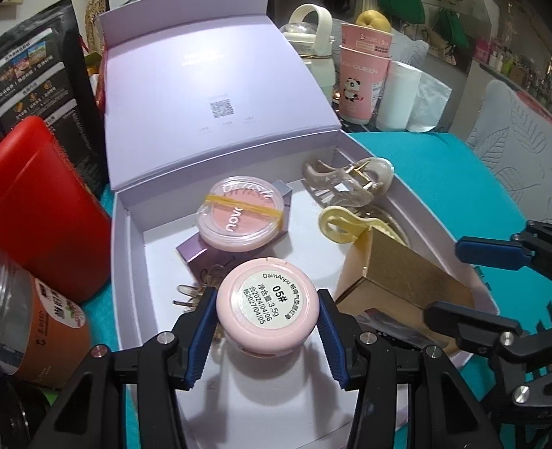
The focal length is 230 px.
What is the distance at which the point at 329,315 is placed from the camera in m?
0.09

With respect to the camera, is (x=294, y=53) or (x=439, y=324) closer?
(x=439, y=324)

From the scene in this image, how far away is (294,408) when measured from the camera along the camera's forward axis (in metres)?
0.12

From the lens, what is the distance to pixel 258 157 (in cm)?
20.2

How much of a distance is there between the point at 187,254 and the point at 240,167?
0.10m

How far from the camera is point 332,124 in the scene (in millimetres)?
214

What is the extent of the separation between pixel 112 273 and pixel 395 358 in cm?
15.0

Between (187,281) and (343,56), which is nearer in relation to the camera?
(187,281)

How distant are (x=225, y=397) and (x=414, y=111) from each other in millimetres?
479

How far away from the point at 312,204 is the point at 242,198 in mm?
102

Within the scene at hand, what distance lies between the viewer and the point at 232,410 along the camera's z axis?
4.47 inches

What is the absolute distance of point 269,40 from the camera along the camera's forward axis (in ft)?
0.72

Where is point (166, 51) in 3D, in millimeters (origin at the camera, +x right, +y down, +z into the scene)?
(-121, -199, 188)

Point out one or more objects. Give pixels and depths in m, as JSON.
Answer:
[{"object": "lavender box", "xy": [129, 264], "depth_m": 0.143}, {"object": "round pink jar", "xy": [267, 309], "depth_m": 0.099}]

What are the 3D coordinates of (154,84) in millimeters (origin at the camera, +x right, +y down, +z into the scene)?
(-118, -142, 178)

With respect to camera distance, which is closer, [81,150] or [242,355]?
[242,355]

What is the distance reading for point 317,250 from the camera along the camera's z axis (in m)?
0.19

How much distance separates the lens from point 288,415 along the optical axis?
11.3 centimetres
